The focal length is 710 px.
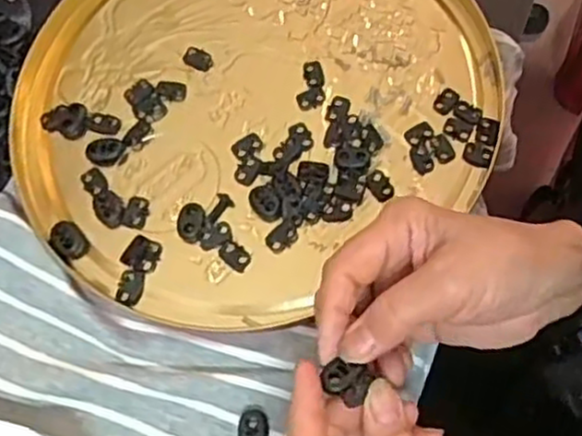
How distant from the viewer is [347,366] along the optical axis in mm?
330

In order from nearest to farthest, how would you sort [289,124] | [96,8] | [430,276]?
1. [430,276]
2. [289,124]
3. [96,8]

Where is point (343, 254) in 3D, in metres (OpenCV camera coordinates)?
(0.026, 0.017, 0.340)

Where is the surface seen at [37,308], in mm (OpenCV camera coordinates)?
(-134, 46, 424)

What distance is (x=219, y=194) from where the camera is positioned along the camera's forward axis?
1.423 ft

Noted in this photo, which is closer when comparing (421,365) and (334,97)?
(421,365)

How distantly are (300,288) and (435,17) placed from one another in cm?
20.5

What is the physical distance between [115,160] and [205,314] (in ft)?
0.370

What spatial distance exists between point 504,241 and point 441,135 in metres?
0.123

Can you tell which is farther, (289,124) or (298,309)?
(289,124)

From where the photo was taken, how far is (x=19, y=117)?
1.537 ft

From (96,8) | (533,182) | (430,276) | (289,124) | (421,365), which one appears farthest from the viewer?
(533,182)

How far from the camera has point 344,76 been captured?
0.453 m

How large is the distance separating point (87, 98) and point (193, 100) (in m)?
0.067

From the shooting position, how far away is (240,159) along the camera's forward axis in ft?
1.452

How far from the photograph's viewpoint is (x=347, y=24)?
0.468 meters

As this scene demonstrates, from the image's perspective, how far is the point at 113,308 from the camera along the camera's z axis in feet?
1.369

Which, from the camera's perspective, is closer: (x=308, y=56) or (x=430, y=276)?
(x=430, y=276)

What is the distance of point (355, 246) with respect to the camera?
339 millimetres

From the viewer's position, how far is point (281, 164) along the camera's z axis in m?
0.436

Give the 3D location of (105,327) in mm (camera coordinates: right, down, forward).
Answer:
(-96, 56, 414)

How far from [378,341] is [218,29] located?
0.253 metres
